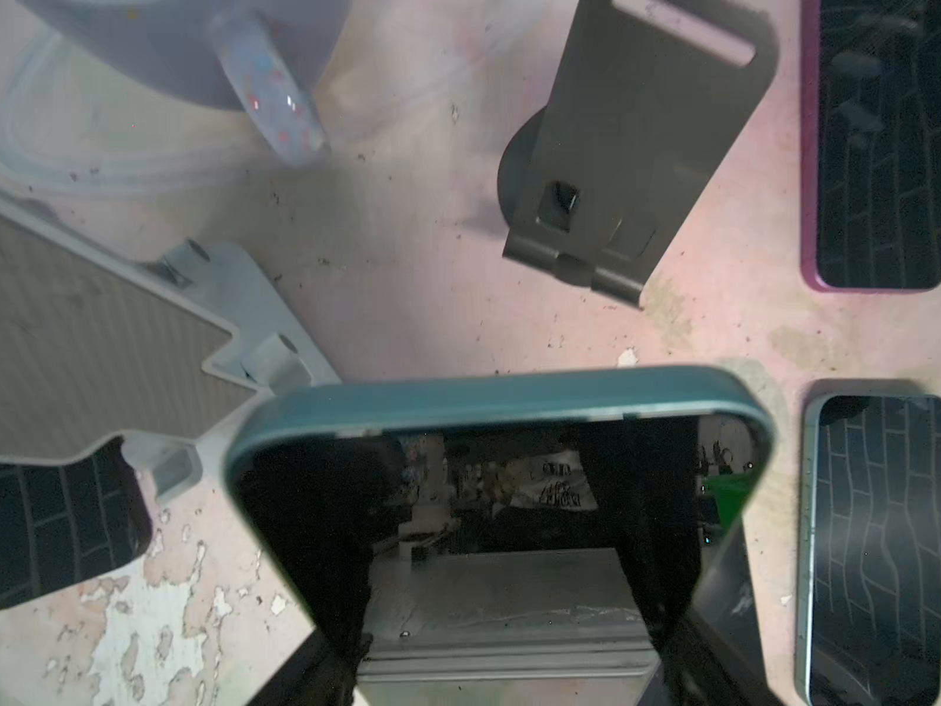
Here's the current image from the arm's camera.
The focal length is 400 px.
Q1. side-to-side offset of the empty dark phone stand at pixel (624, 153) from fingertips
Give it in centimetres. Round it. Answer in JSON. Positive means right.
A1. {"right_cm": 4}

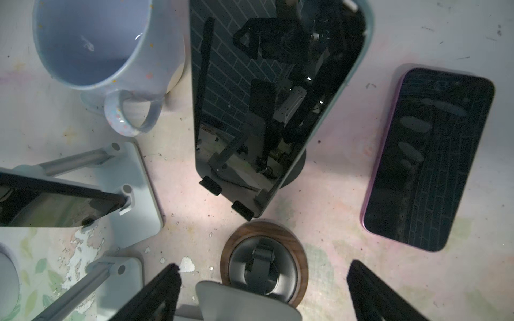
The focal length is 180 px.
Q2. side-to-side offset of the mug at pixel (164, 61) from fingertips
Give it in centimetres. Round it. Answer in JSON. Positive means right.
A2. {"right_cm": -8}

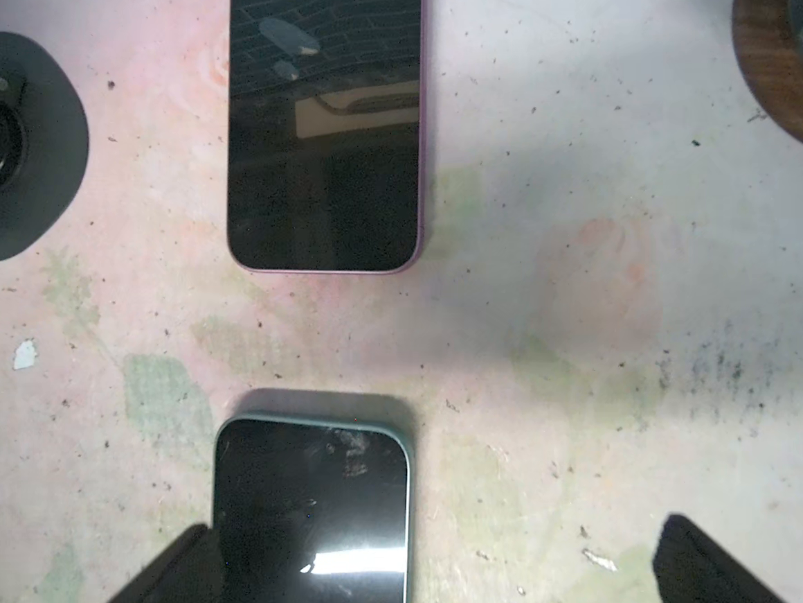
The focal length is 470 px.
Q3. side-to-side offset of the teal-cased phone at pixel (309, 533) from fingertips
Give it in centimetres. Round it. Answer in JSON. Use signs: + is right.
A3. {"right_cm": -4}

